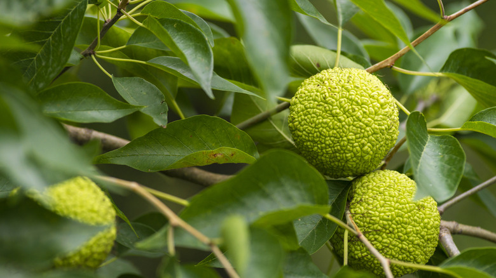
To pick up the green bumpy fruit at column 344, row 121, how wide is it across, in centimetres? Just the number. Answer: 10.4
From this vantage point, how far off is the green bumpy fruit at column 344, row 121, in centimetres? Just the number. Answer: 60.6
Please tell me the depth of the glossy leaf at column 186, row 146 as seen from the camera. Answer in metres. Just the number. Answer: 0.618
